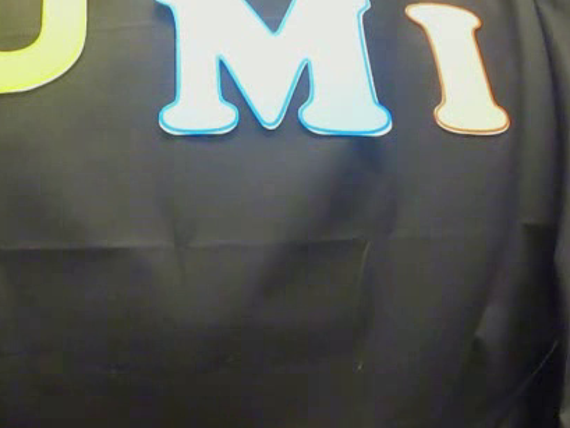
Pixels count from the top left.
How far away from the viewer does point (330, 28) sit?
I'd estimate 26.8 inches.

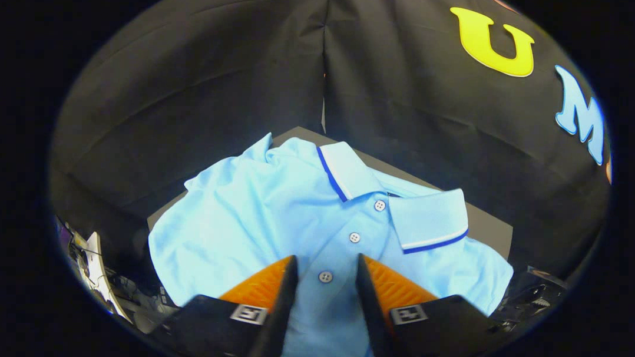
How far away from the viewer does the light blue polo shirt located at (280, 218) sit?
I'd estimate 6.5 inches.

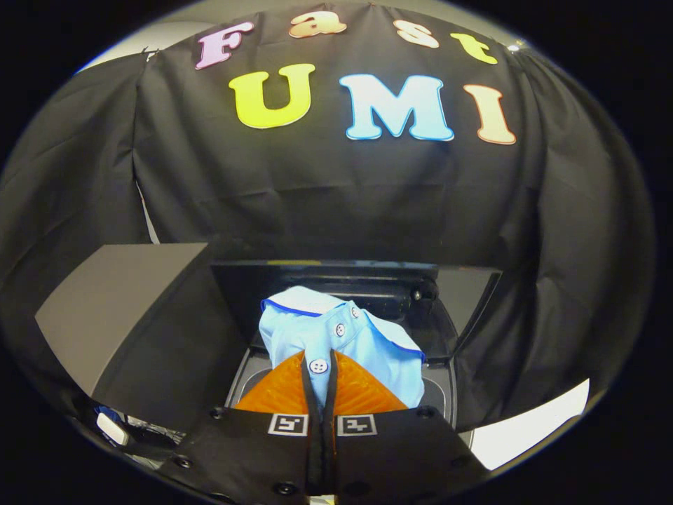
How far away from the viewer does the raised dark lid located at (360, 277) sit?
I'd estimate 10.3 inches.

